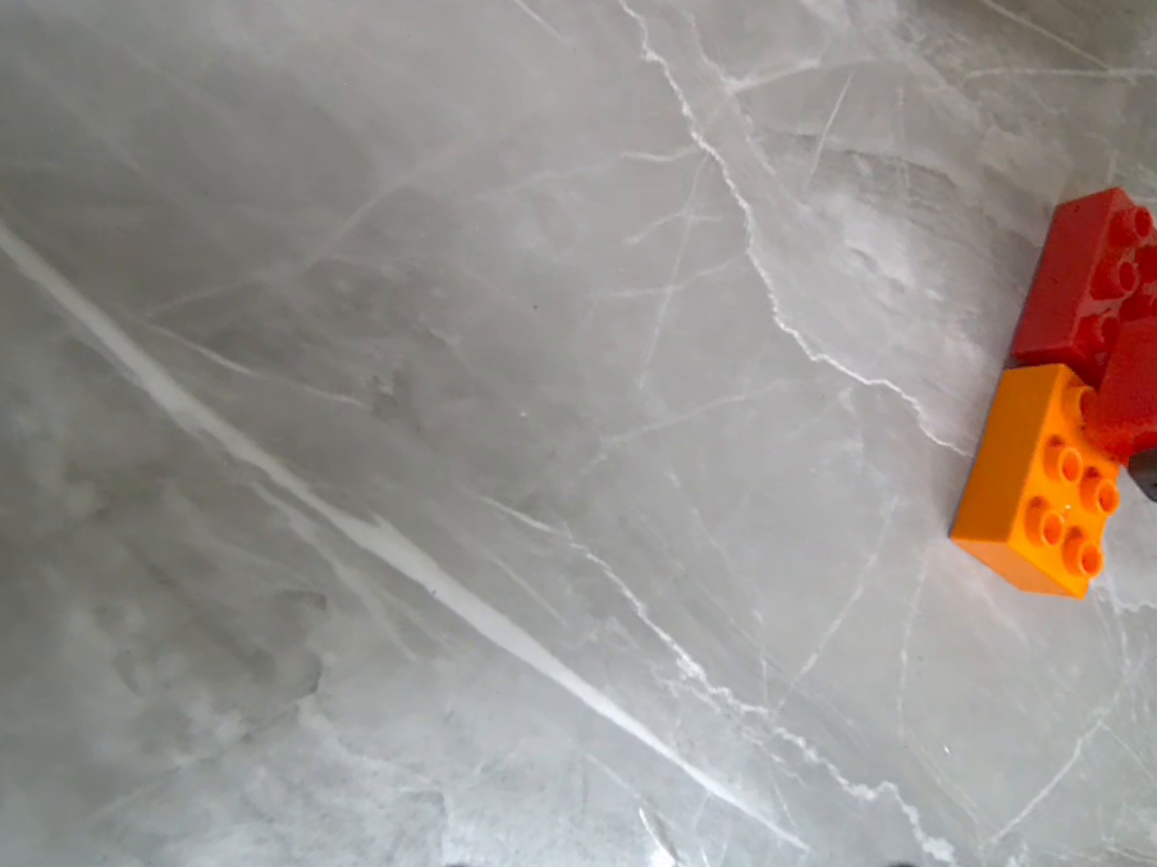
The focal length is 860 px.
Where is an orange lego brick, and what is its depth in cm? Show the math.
Location: (1034, 513)
Edges: (977, 455), (1118, 501)
Apparent size = sqrt((1118 - 977)^2 + (501 - 455)^2) = 148 px
Actual size ≈ 3.9 cm
Depth = focal length * actual size / apparent size = 860 * 3.9 / 148 = 22.7 cm
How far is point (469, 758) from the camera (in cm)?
16.1
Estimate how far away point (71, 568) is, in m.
0.131
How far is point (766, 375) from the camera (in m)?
0.198
